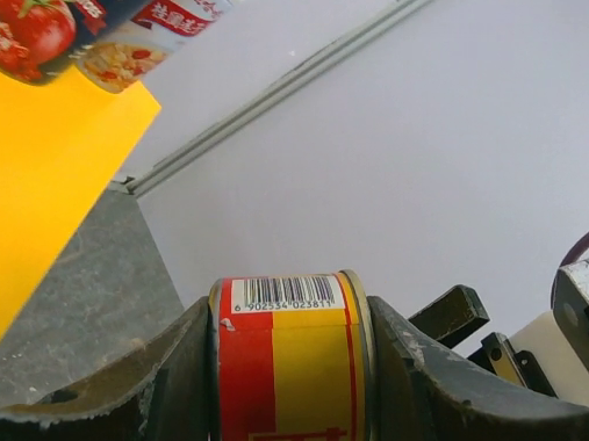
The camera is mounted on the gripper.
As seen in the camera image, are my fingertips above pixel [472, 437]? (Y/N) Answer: Y
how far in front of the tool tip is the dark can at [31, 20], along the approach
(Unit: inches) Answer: roughly 6.1 inches
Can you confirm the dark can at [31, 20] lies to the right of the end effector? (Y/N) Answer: N
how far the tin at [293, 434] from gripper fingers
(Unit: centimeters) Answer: roughly 4.5 centimeters
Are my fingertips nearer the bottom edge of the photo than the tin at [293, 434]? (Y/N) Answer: N
